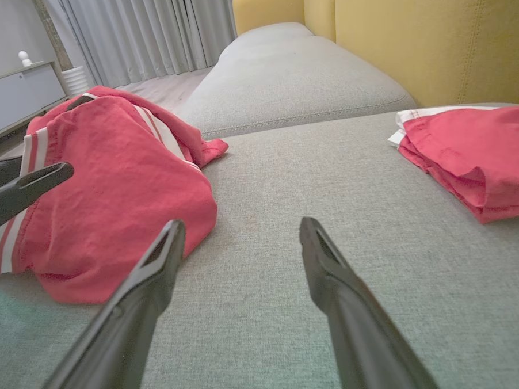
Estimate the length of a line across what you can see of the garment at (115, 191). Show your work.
Physical size ~ 16.5 cm
Edge pixels: (82, 302), (144, 99)
Apparent size = sqrt((144 - 82)**2 + (302 - 99)**2) = 212 px
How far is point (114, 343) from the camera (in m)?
0.062
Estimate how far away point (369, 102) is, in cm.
54.5
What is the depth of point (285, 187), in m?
0.265
